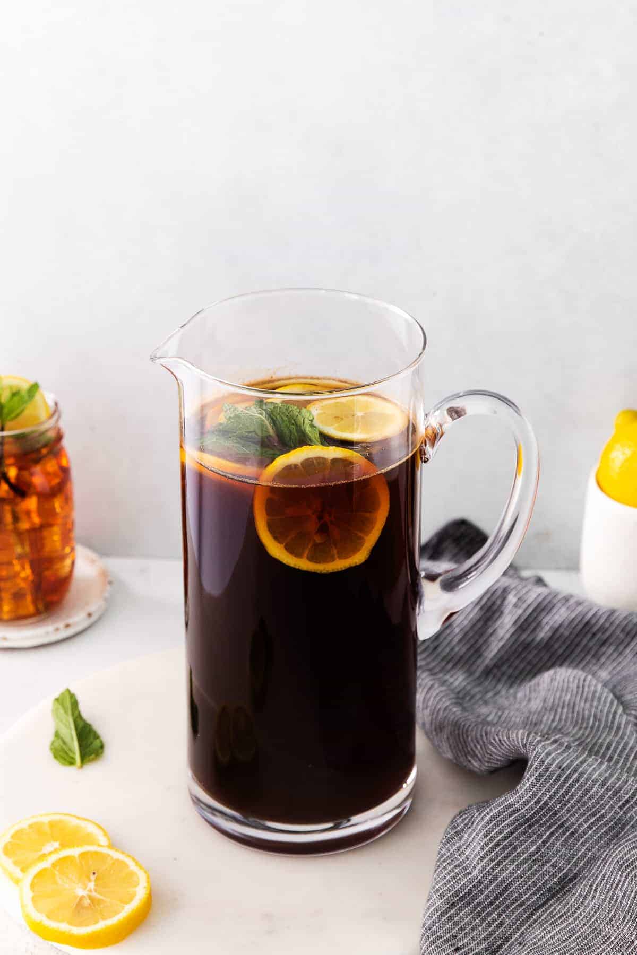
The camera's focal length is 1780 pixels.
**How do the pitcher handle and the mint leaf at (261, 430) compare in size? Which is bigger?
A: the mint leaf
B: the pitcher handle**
B

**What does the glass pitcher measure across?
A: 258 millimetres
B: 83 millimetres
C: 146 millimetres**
C

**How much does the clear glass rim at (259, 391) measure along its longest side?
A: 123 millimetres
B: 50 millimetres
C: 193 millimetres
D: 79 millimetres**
A

